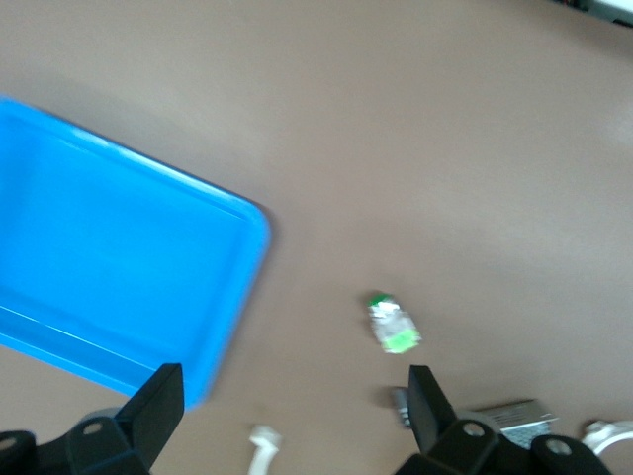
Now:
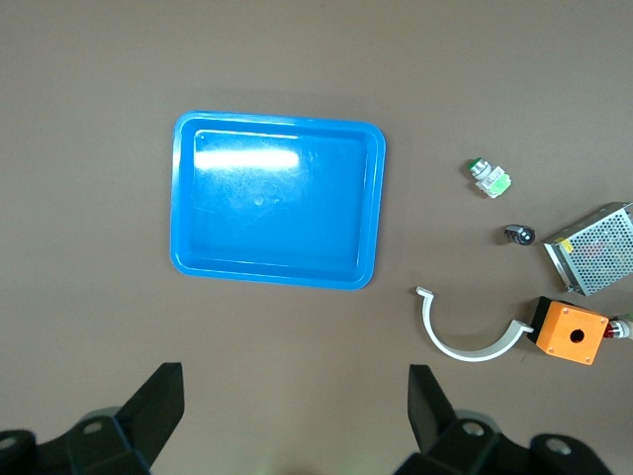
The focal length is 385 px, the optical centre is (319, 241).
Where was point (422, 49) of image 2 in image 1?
[361, 129]
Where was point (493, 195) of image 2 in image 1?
[389, 350]
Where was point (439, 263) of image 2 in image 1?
[297, 405]
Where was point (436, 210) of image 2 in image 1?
[314, 339]
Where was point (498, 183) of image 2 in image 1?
[400, 339]
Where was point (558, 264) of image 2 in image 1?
hidden
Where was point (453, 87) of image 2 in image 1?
[385, 193]
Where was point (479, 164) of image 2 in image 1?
[384, 305]
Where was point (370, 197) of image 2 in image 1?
[229, 299]
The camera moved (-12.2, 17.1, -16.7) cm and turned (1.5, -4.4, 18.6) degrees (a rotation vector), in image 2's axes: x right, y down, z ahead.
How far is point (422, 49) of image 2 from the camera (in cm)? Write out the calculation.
Same point in image 1: (361, 129)
Lens distortion: small
Without the rotation = (361, 129) rotated by (-1.5, 4.4, -18.6) degrees = (354, 127)
Disparity in y = 127 − 49 = 78 px
Pixels from centre = 127 − 241 = -114 px
Depth = (focal length × move down − pixels from centre × move ahead) / disparity = (385 × 17.1 − (-114) × (-16.7)) / 78 = (6583.5 − 1903.8) / 78 = 4679.7 / 78 = 60.0 cm
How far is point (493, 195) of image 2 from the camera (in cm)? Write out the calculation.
Same point in image 1: (389, 350)
Lens distortion: small
Without the rotation = (389, 350) rotated by (-1.5, 4.4, -18.6) degrees = (454, 329)
Disparity in y = 329 − 195 = 134 px
Pixels from centre = 329 − 241 = 88 px
Depth = (focal length × move down − pixels from centre × move ahead) / disparity = (385 × 17.1 − 88 × (-16.7)) / 134 = (6583.5 − (-1469.6)) / 134 = 8053.1 / 134 = 60.1 cm
